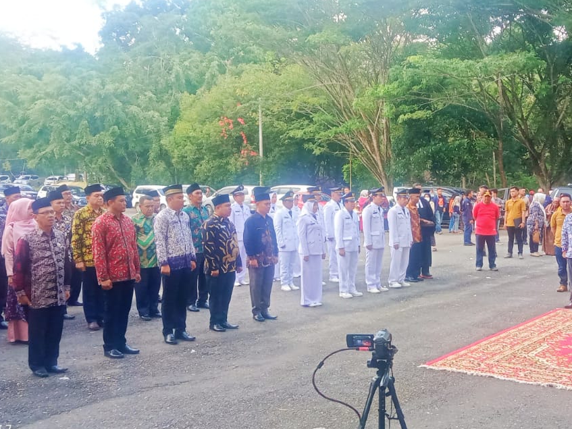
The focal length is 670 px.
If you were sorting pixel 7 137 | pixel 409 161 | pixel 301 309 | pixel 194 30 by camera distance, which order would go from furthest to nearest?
pixel 194 30
pixel 7 137
pixel 409 161
pixel 301 309

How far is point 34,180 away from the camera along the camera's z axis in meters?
60.8

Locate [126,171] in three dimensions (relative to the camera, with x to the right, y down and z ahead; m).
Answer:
(-9.63, -2.64, 42.59)

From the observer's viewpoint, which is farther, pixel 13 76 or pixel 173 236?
pixel 13 76

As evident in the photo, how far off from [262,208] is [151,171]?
106 ft

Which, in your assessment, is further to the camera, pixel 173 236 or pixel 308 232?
pixel 308 232

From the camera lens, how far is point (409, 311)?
31.5 feet

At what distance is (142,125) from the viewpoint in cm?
3885

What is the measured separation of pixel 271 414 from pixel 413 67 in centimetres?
2071

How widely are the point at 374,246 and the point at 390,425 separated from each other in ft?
23.0

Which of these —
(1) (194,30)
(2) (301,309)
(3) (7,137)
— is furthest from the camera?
(1) (194,30)

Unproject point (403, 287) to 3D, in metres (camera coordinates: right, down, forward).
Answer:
(2.11, 1.31, 11.84)

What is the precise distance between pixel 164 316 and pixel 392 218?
5052mm

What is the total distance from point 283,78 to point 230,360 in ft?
83.4

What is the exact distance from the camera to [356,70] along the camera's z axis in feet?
92.5

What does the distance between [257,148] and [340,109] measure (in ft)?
22.5

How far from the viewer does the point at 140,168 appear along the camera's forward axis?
4183 cm

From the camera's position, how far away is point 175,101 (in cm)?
4255

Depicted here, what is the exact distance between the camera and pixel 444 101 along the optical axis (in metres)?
24.9

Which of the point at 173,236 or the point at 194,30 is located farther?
the point at 194,30

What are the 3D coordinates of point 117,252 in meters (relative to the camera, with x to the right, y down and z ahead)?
(-1.76, 0.40, 7.34)

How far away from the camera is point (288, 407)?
5.58 m

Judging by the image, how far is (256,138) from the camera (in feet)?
116
